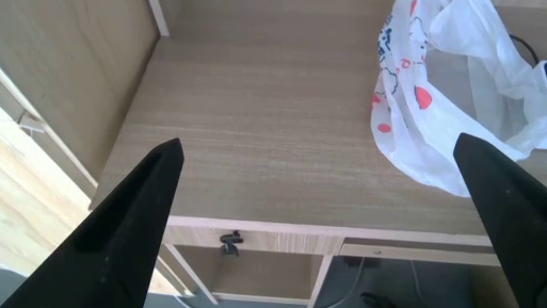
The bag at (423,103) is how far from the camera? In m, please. ~0.394 meters
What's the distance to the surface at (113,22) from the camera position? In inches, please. ~18.7 inches
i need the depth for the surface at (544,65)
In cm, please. ~46.1 centimeters
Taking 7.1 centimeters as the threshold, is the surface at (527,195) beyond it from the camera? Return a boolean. true
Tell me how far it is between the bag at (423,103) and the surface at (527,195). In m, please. ~0.330 meters
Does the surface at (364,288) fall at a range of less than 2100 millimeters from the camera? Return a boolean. true
